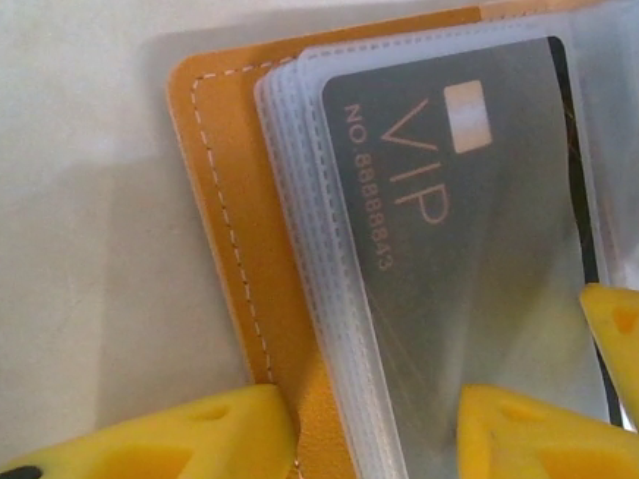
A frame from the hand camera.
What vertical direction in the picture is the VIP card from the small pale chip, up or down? down
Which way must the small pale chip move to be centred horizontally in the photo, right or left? left
